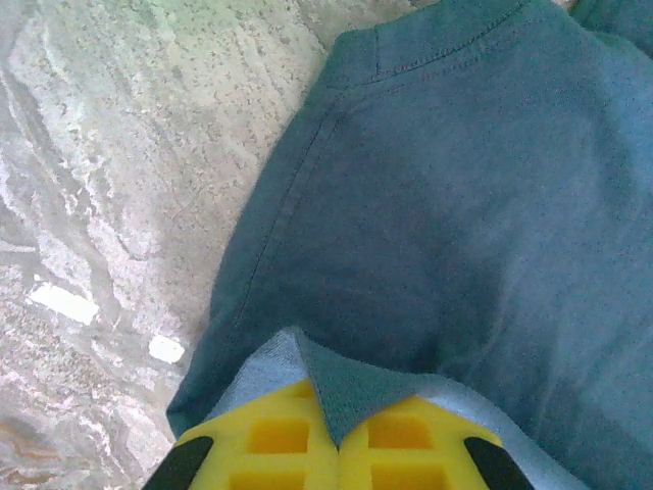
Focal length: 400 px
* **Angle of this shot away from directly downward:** 21°
